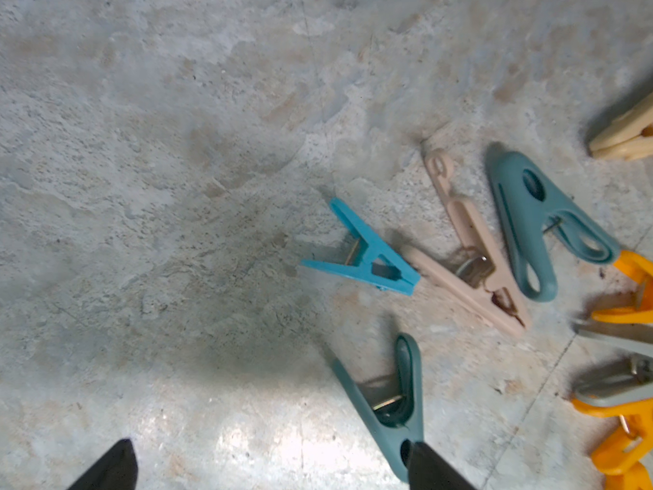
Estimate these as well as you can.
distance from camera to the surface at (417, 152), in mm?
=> About 150 mm from the camera.
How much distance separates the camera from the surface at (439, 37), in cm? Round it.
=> 15 cm or so.
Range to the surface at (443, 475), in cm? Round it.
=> The surface at (443, 475) sits about 8 cm away.
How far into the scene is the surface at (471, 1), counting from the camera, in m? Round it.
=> Somewhere near 0.16 m.
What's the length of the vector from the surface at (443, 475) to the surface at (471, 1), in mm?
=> I get 169 mm.
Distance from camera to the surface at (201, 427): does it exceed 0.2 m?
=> no
